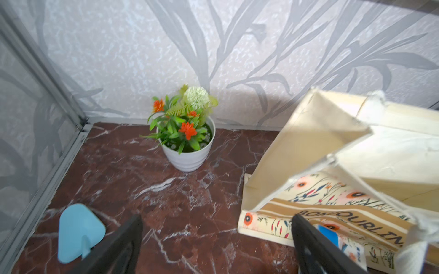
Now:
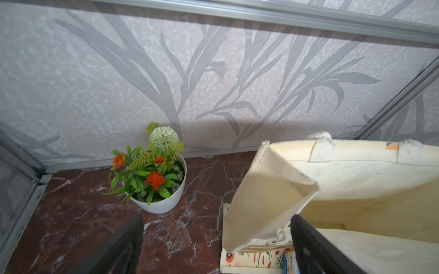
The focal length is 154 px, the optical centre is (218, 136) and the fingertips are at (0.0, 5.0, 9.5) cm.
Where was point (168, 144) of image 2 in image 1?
[201, 103]
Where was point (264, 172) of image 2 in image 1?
[304, 124]
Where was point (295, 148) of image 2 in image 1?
[343, 100]
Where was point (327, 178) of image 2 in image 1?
[369, 146]
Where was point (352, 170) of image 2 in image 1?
[401, 142]
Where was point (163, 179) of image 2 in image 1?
[195, 131]
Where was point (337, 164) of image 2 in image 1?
[385, 131]
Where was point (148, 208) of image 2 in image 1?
[178, 159]
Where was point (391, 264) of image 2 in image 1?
out of view
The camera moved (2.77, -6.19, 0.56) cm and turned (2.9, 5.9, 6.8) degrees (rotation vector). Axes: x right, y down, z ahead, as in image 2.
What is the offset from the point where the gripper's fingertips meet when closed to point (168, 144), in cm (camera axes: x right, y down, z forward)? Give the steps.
In image 1: (201, 103)
Lens distortion: small, but non-square pixels can throw off triangulation
Estimated depth: about 33.6 cm
Right of the camera: about -10.8 cm
Down from the camera: about 1.6 cm
From the fingertips = (right, down, depth) - fingertips = (-10.8, 1.6, 33.6) - (0.0, 5.0, 9.5) = (-10.8, -3.4, 24.1) cm
Between the fingers? no
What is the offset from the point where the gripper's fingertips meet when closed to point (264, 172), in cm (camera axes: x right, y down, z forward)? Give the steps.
In image 1: (304, 124)
Lens distortion: small
Corrected for the turn = (304, 124) rotated by (-2.9, -5.9, -6.8) degrees = (283, 124)
Parallax in y = 124 - 172 = -48 px
Pixels from centre = 124 - 136 = -12 px
Depth = (focal length * move down - pixels from centre * move ahead) / parallax = (154 * (-6.19) - (-12) * 0.56) / (-48) = (-953.26 - (-6.72)) / (-48) = -946.54 / (-48) = 19.7 cm
Right of the camera: about 5.9 cm
Down from the camera: about 4.4 cm
From the fingertips = (right, down, depth) - fingertips = (5.9, 4.4, 19.7) - (0.0, 5.0, 9.5) = (5.9, -0.6, 10.2) cm
Between the fingers? no
